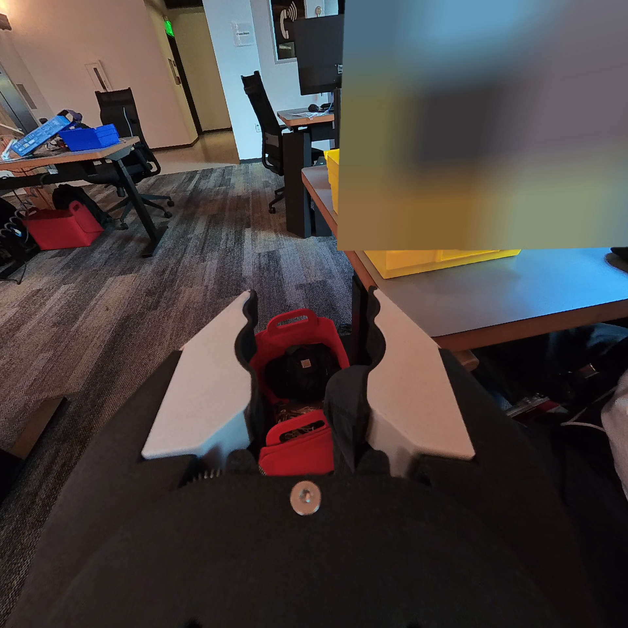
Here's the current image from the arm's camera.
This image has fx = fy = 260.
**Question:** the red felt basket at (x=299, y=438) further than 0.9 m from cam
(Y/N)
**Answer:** N

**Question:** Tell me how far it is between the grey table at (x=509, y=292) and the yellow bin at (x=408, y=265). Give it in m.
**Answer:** 0.12 m

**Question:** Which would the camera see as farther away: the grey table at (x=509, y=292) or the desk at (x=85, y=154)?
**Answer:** the desk

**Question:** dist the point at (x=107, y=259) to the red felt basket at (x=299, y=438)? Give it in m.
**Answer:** 2.26 m

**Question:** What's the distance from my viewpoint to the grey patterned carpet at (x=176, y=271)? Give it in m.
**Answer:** 1.84 m

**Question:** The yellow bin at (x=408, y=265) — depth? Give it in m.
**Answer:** 0.31 m

